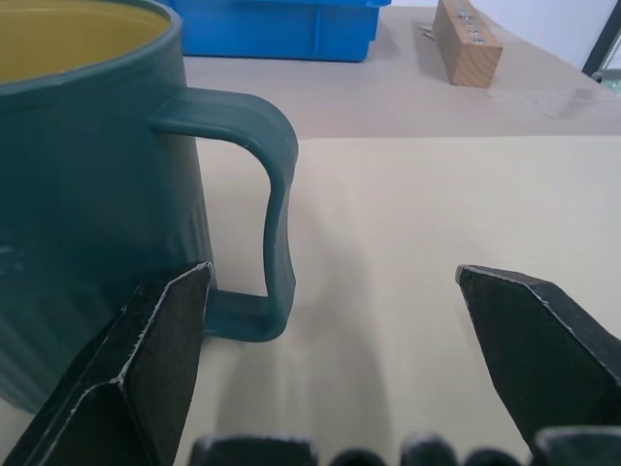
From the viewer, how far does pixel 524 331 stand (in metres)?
0.074

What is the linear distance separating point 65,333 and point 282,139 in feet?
0.221

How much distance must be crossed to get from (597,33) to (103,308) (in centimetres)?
104.1

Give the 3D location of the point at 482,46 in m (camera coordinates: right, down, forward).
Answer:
(0.144, -0.152, 0.307)

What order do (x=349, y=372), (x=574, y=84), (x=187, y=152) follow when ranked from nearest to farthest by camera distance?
(x=187, y=152) → (x=349, y=372) → (x=574, y=84)

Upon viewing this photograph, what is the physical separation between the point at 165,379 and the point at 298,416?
0.058 metres

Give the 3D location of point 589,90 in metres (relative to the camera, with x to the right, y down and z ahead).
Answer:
(0.254, -0.127, 0.338)

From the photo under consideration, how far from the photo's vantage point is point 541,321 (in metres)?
0.070

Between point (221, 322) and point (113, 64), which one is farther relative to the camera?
point (221, 322)

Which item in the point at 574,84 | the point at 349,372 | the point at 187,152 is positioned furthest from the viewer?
the point at 574,84

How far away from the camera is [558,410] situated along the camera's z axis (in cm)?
6.6

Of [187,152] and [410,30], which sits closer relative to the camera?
[187,152]

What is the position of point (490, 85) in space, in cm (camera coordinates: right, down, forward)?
(16.0, -12.8, 32.9)

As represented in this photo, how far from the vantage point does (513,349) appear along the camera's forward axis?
0.078 metres

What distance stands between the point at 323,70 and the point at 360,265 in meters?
0.233

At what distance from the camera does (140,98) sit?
0.071 m

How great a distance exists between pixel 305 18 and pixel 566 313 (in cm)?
31.1

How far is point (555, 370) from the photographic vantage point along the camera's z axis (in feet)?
0.217

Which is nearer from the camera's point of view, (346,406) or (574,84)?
(346,406)

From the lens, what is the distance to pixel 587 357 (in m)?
0.060

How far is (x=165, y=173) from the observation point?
3.27 inches

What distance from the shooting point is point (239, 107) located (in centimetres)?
8.2
